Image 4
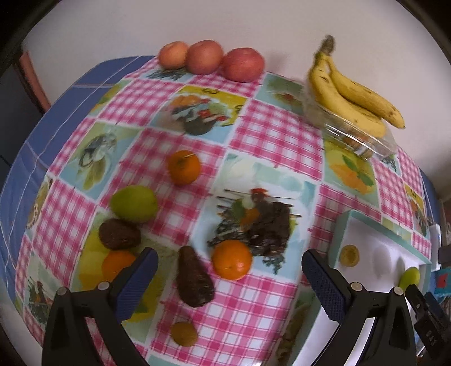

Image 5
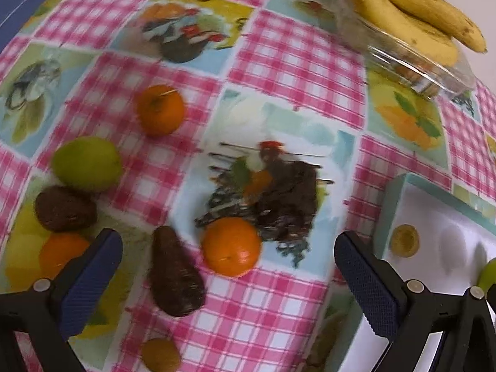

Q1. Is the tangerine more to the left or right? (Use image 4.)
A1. Left

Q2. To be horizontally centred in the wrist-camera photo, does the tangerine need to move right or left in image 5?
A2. Right

